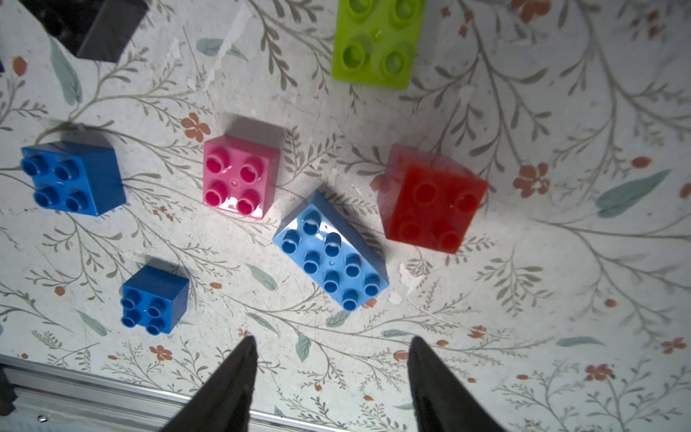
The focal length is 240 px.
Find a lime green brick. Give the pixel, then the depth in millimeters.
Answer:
(377, 41), 92 millimeters

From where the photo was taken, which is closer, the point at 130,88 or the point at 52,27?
the point at 52,27

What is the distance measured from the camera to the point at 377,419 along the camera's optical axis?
0.725 feet

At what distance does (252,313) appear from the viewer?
0.590 feet

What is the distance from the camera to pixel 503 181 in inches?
5.09

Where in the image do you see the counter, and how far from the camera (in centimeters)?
(561, 298), 15.6 centimeters

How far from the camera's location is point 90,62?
4.72 inches

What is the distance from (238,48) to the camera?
11.3 centimetres

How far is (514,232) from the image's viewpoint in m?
0.140

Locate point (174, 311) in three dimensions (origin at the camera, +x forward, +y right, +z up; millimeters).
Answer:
(163, -109, -63)

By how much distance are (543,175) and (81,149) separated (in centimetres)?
24.5

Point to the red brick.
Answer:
(430,206)

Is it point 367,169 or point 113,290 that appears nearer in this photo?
point 367,169

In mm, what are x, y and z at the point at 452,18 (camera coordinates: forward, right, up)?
(104, 50, 77)

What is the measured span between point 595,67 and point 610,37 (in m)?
0.010

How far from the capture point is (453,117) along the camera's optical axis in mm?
119

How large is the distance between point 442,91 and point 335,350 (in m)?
0.179

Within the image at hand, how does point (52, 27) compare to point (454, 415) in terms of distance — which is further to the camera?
point (52, 27)

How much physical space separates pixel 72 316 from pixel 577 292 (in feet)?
1.209

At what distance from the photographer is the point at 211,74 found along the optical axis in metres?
0.119
